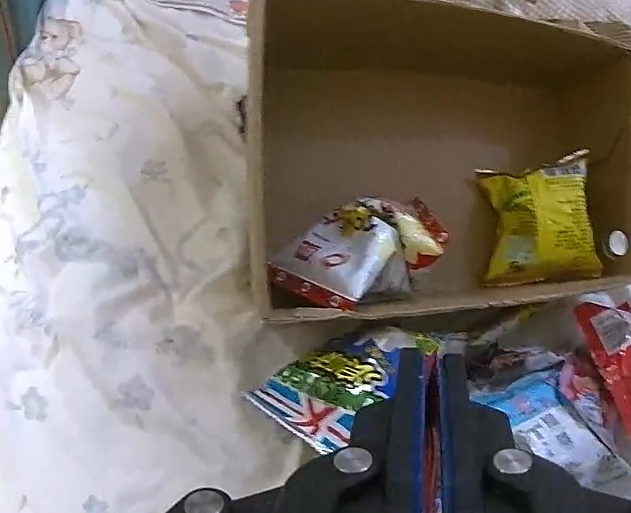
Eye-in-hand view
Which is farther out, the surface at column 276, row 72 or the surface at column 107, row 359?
The surface at column 276, row 72 is deeper.
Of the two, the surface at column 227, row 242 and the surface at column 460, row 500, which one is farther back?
The surface at column 227, row 242 is farther.
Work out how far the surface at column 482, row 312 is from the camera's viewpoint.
Approximately 31.0 centimetres.
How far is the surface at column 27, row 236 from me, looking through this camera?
Roughly 31.8 centimetres from the viewpoint.
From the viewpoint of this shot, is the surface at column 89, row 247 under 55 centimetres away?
yes
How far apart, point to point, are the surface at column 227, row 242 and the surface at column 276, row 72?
It's about 12.8 centimetres.
